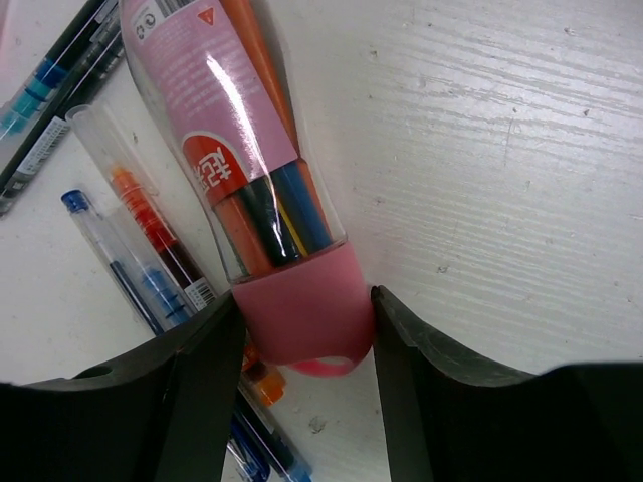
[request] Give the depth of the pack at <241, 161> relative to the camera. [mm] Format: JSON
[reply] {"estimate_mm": 110}
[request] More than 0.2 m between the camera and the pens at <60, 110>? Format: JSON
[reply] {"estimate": false}
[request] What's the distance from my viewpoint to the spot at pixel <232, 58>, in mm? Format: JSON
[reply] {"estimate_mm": 107}
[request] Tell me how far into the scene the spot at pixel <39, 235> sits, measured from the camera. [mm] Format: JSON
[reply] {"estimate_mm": 174}
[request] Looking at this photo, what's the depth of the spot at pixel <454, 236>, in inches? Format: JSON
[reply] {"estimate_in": 5.7}
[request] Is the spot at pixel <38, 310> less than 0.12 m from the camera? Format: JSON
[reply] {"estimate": false}
